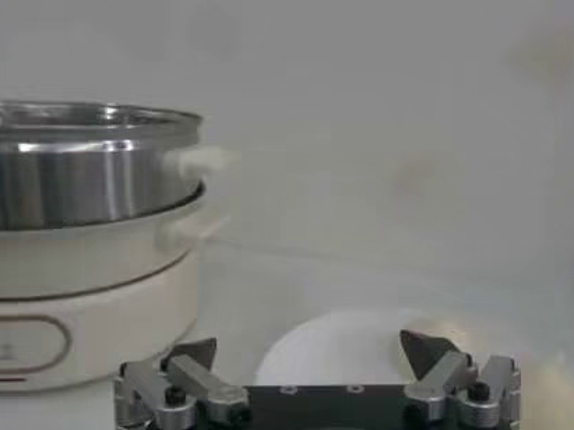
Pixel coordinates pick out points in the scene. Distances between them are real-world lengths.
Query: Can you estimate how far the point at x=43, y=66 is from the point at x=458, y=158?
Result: approx. 0.570m
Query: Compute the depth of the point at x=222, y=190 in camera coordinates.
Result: approx. 0.643m
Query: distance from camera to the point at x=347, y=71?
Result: approx. 0.570m
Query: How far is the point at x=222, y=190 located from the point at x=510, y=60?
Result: approx. 0.390m
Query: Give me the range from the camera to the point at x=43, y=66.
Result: approx. 0.644m
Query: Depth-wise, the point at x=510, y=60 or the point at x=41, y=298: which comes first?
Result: the point at x=41, y=298
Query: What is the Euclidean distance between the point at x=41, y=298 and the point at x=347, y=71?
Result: approx. 0.422m
